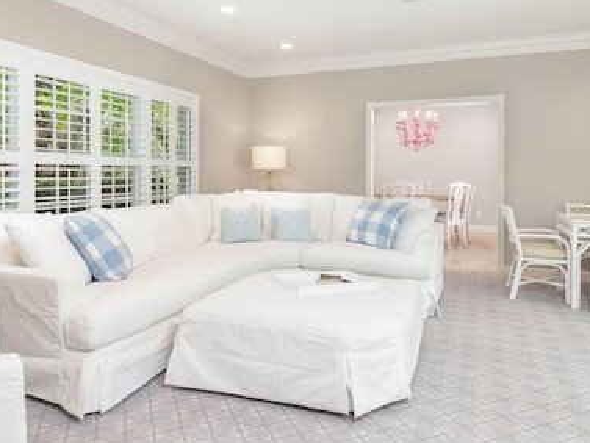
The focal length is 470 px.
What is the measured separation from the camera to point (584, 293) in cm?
468

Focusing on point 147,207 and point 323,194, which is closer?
point 147,207

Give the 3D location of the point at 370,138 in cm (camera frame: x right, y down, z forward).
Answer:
(93, -106, 586)

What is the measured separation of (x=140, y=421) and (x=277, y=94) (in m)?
4.80

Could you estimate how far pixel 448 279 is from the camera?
5230 mm

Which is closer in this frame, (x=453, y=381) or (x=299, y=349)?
(x=299, y=349)

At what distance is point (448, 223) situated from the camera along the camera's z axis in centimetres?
698

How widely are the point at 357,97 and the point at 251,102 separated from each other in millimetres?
1473

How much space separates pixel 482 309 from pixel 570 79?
277 centimetres

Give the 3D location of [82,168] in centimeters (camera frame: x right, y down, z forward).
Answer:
(-173, -44, 369)

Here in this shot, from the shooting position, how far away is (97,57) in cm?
377

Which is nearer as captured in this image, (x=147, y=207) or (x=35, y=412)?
(x=35, y=412)

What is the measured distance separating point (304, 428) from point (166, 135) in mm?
3386

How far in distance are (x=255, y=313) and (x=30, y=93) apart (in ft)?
7.61

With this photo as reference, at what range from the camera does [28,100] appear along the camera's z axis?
3.18 m

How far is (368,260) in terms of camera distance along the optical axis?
12.6 ft

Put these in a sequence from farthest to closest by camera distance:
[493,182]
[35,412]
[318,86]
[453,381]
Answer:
[493,182] > [318,86] > [453,381] > [35,412]

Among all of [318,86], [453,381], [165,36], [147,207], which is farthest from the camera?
[318,86]

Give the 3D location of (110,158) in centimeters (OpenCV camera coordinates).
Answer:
(-161, -55, 396)

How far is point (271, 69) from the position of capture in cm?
610

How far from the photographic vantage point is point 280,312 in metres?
2.42

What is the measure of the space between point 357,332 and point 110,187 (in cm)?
271

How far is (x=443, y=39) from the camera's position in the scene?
5.07 metres
